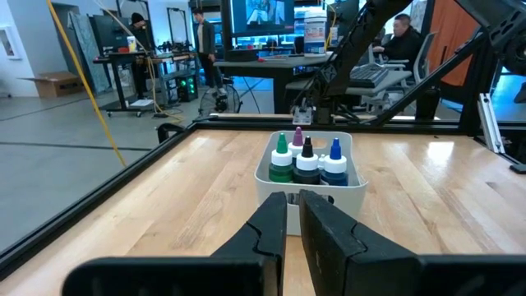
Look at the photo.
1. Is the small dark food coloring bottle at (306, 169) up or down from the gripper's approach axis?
The gripper should go down.
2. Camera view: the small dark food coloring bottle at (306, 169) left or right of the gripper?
I'd say right.
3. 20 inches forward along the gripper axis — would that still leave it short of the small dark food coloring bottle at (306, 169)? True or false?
false
